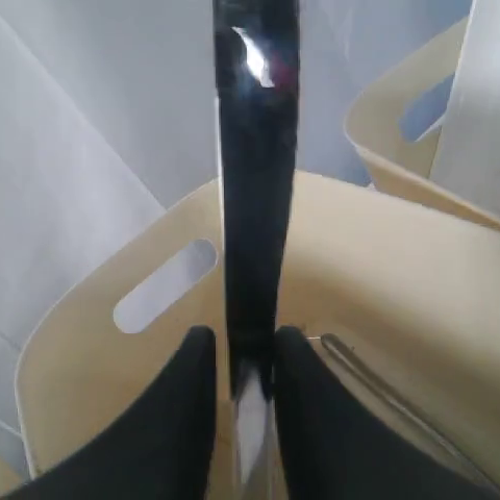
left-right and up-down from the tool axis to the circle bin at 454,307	96 millimeters to the right, 44 millimeters down
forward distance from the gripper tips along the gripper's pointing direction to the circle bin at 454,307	103 millimeters
